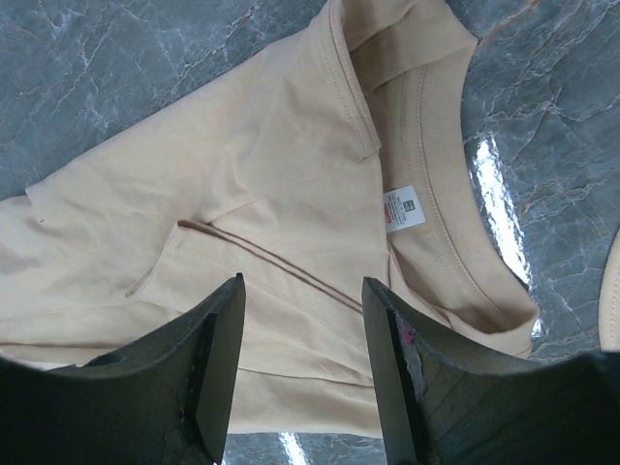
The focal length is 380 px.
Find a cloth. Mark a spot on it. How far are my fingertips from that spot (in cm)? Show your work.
Where the fingertips would meet: pixel (303, 286), depth ~ 14.9 cm
Cloth: pixel (259, 178), depth ~ 21.6 cm
Ahead = object depth - fingertip depth = 21.6 - 14.9 = 6.7 cm
Right of the fingertips ~ -2.6 cm
Down from the fingertips ~ -5.2 cm
Straight-line distance = sqrt(ahead**2 + right**2 + down**2) = sqrt(6.7**2 + (-2.6)**2 + (-5.2)**2) = 8.9 cm
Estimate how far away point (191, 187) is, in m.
0.26
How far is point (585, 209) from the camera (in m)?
0.20
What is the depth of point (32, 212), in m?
0.33
